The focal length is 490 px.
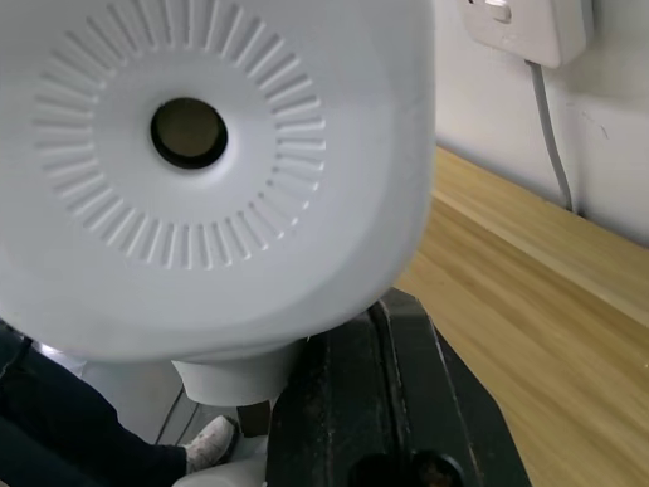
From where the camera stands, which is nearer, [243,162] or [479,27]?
[243,162]

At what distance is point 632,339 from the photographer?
32.7 centimetres

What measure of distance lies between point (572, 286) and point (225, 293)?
1.219ft

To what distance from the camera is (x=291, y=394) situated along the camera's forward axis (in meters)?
0.07

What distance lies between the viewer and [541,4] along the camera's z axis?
26.5 centimetres

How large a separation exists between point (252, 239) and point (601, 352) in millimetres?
343

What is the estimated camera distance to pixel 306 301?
0.193 feet

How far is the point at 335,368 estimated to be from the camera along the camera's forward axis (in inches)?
2.65

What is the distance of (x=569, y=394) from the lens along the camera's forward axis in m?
0.33

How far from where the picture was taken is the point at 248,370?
0.232 feet

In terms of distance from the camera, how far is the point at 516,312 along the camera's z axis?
1.240 ft

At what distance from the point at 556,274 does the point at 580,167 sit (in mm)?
88

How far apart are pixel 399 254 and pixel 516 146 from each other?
0.42 metres

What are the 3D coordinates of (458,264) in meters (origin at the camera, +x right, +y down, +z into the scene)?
(0.117, 0.019, 0.430)

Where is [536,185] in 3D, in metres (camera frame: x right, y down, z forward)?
(0.197, -0.053, 0.456)

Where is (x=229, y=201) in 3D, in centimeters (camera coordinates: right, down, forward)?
(-1.2, -0.5, 6.0)

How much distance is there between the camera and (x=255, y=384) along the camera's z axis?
7.2cm

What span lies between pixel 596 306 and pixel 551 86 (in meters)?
0.16

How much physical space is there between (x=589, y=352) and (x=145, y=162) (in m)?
0.35

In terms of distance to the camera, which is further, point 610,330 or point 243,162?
point 610,330
